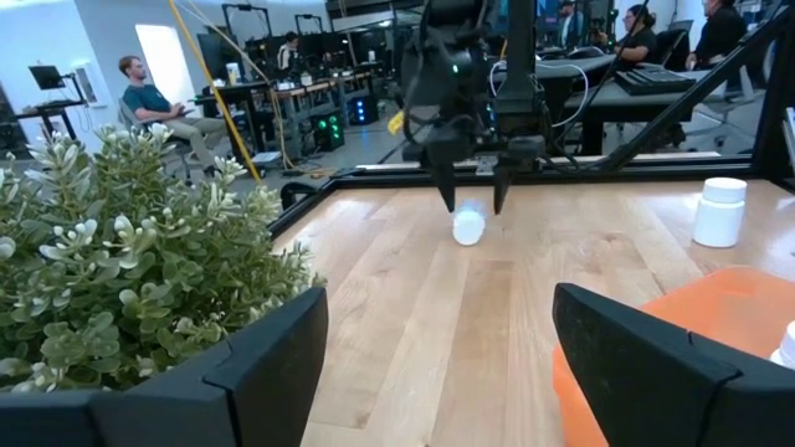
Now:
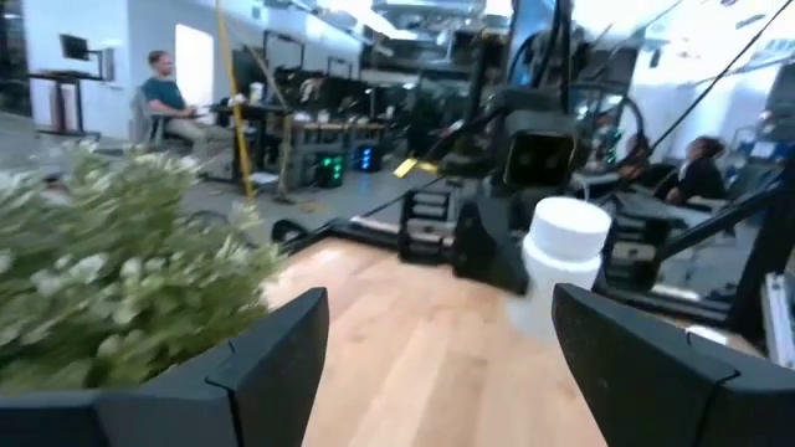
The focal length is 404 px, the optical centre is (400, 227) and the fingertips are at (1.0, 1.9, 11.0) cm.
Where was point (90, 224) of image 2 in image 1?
[77, 195]
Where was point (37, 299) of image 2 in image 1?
[51, 270]
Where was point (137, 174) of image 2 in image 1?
[113, 150]
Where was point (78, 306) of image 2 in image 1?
[89, 267]
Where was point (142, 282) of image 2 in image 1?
[136, 231]
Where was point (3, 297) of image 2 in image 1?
[19, 274]
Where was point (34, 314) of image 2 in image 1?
[53, 283]
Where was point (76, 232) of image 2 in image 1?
[65, 205]
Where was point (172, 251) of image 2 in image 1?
[162, 207]
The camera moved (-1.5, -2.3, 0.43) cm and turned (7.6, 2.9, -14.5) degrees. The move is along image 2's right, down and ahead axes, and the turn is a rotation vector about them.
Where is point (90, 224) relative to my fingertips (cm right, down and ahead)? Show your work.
In image 1: (77, 195)
Lens distortion: small
Without the rotation = (77, 195) rotated by (-7.6, -2.9, 14.5) degrees = (60, 163)
Disparity in y = 163 - 224 = -61 px
Pixels from centre = 163 - 227 = -64 px
Depth = (focal length × move down - pixels from centre × move ahead) / disparity = (404 × (-2.3) - (-64) × 0.43) / (-61) = (-929.2 - (-27.52)) / (-61) = -901.68 / (-61) = 14.8 cm
Right of the camera ≈ -11.6 cm
Down from the camera ≈ -0.1 cm
From the fingertips = (right, down, depth) - fingertips = (-11.6, -0.1, 14.8) - (1.0, 1.9, 11.0) = (-12.6, -2.0, 3.8) cm
Between the fingers? no
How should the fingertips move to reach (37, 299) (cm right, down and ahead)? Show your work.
In image 1: (51, 270)
Lens distortion: small
Without the rotation = (51, 270) rotated by (-7.6, -2.9, 14.5) degrees = (4, 230)
Disparity in y = 230 - 299 = -69 px
Pixels from centre = 230 - 227 = 3 px
Depth = (focal length × move down - pixels from centre × move ahead) / disparity = (404 × (-2.3) - 3 × 0.43) / (-69) = (-929.2 - 1.29) / (-69) = -930.49 / (-69) = 13.5 cm
Right of the camera ≈ -12.3 cm
Down from the camera ≈ 2.5 cm
From the fingertips = (right, down, depth) - fingertips = (-12.3, 2.5, 13.5) - (1.0, 1.9, 11.0) = (-13.3, 0.6, 2.5) cm
Between the fingers? no
